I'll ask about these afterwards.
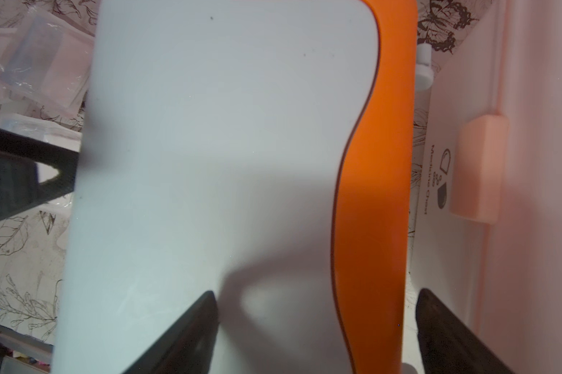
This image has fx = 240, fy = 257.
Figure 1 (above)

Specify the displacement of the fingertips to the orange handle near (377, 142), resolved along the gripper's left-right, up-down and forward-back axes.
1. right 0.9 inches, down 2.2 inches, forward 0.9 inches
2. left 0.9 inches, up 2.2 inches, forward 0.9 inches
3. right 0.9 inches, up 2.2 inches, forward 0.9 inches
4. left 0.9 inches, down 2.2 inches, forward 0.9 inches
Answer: 3
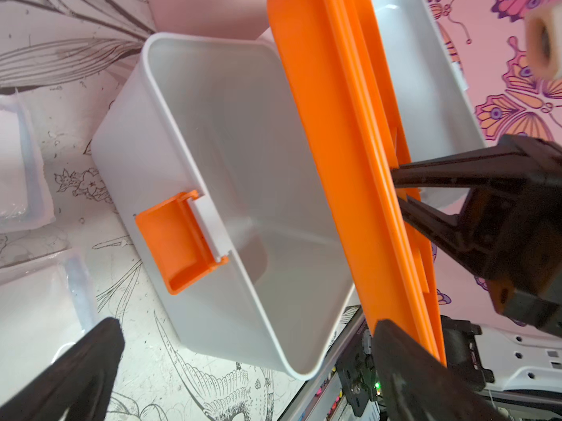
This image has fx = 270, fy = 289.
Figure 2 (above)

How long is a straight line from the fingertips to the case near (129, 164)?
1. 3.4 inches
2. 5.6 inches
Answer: 2
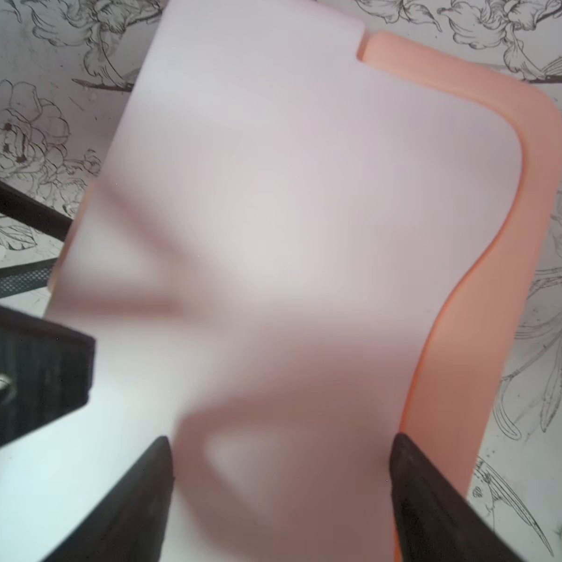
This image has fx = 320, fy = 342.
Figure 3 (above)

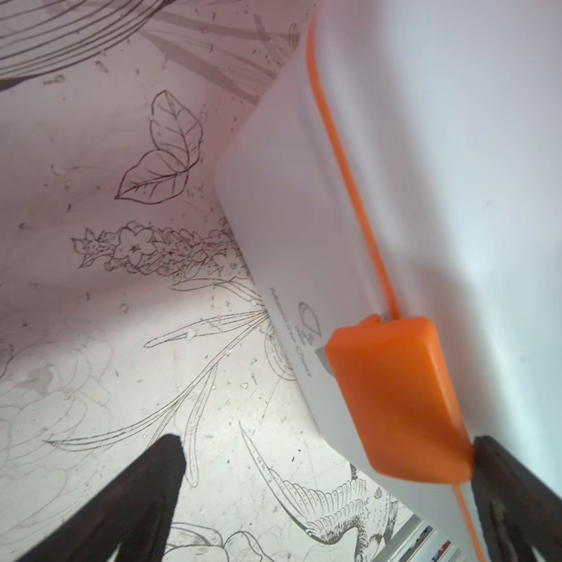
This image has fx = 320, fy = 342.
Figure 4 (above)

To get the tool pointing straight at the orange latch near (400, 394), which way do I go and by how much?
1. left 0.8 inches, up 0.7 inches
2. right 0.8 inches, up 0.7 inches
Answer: 2
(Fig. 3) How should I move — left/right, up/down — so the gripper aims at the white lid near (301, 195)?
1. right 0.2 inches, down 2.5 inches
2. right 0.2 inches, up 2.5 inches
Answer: 2
